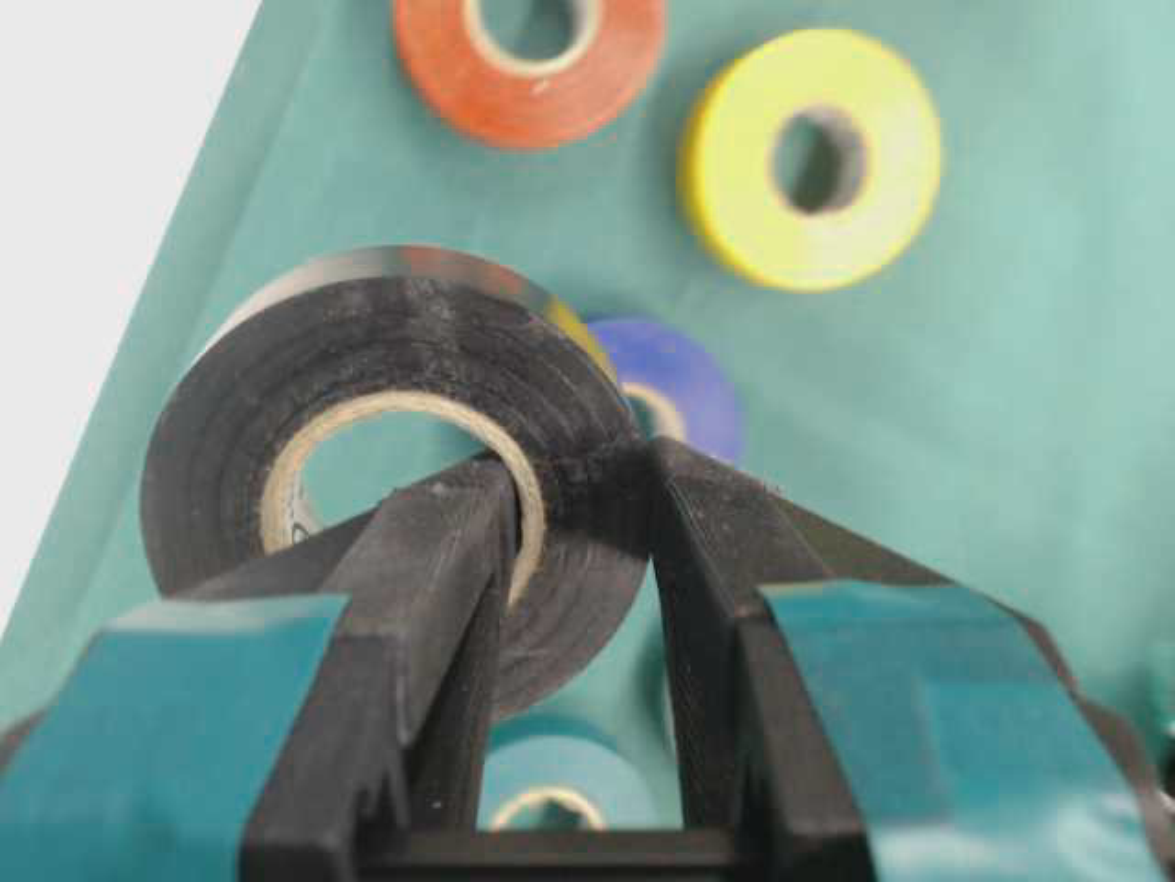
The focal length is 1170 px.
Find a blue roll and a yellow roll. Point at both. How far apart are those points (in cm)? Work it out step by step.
Blue roll: at (667, 372), depth ≈ 34.7 cm
Yellow roll: at (838, 81), depth ≈ 34.5 cm
Gap across the image ≈ 9.9 cm
Depth gap = 34.7 - 34.5 = 0.2 cm
Distance = √(gap across the image² + depth gap²) = √(9.9² + 0.2²) = 9.9 cm
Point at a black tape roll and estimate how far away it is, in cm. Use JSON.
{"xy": [437, 331], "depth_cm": 12.5}
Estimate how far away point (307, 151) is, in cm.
33.3
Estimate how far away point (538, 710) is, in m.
0.374
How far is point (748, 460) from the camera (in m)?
0.377
